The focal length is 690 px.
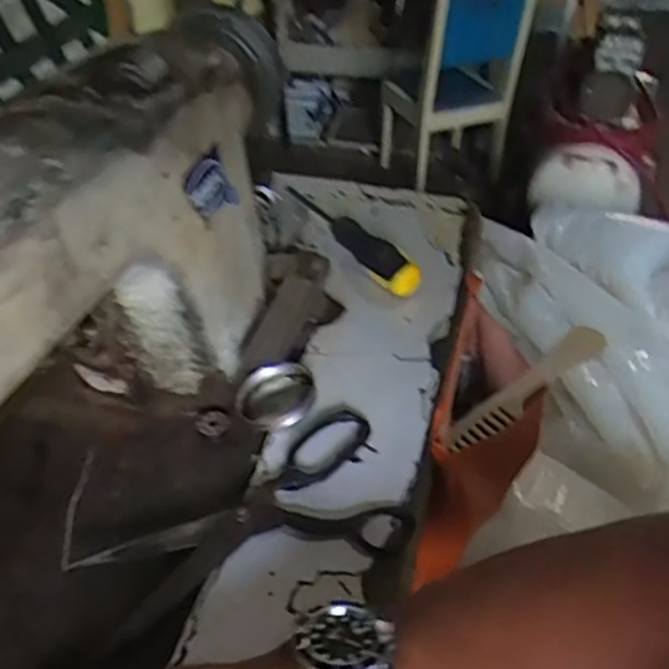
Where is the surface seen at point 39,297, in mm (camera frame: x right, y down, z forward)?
(-117, -15, 275)

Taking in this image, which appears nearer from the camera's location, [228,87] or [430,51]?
[228,87]

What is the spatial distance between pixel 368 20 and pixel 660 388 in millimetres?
2147

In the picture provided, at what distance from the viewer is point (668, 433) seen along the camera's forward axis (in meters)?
1.05

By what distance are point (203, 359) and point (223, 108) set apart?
153 mm

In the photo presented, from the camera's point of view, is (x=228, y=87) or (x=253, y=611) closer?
(x=253, y=611)

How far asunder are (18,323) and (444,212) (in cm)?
47.2

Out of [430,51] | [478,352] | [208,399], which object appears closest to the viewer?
[208,399]

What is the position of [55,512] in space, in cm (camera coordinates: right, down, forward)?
(-16.5, 10.6, 41.1)

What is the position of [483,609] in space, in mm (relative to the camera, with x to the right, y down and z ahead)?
(67, 124, 312)

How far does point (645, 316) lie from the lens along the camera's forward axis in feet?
3.56

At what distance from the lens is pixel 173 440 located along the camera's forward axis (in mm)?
452

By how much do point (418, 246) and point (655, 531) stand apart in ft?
1.09

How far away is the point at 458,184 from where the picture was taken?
217.4 centimetres

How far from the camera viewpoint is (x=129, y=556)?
38.0 cm

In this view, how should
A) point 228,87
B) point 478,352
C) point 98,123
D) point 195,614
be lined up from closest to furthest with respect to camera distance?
point 98,123 < point 195,614 < point 228,87 < point 478,352

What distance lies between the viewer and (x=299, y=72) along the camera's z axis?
2559 millimetres

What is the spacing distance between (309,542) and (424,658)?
4.59 inches

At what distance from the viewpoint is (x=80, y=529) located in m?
0.40

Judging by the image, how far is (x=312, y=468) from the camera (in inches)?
16.94

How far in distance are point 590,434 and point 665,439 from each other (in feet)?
0.36

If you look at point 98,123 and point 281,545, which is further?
point 281,545

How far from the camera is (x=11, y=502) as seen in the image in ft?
1.37
